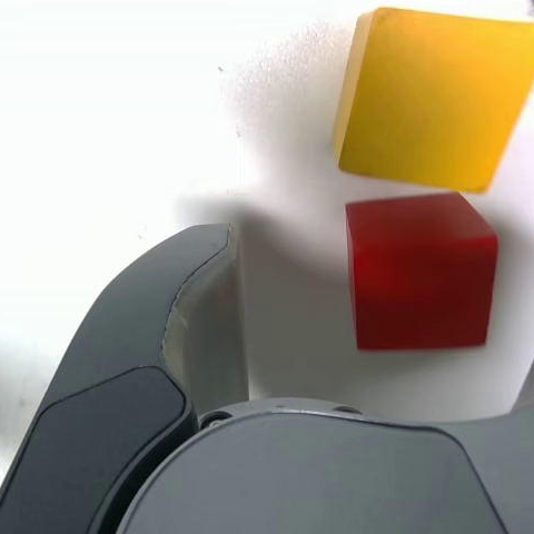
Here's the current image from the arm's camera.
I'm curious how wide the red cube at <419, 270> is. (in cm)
Something like 4.0 cm.

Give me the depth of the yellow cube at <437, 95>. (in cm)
It's about 10.5 cm away.

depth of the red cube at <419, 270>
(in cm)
About 12.5 cm.

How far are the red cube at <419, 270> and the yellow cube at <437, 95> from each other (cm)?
Around 4.8 cm, point to point.

